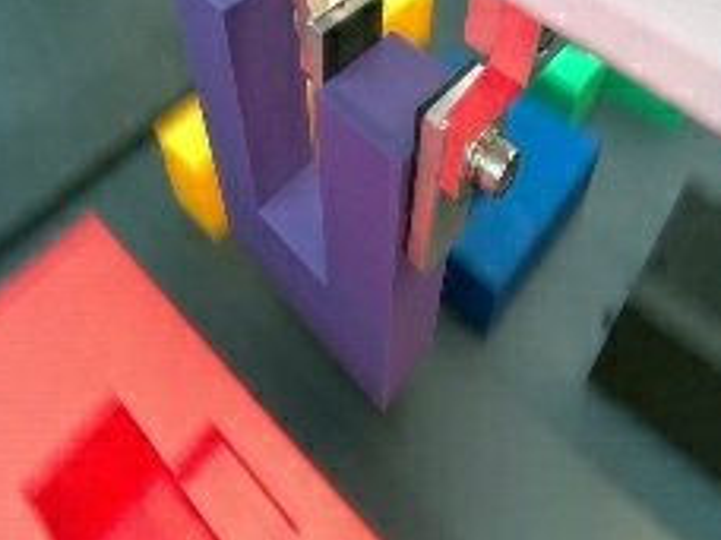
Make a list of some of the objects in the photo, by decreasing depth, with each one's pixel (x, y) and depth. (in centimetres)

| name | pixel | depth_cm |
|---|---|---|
| green block | [621, 90] | 32.0 |
| blue block | [456, 58] | 29.7 |
| green block | [570, 83] | 28.6 |
| yellow block | [181, 137] | 25.9 |
| blue block | [504, 238] | 23.0 |

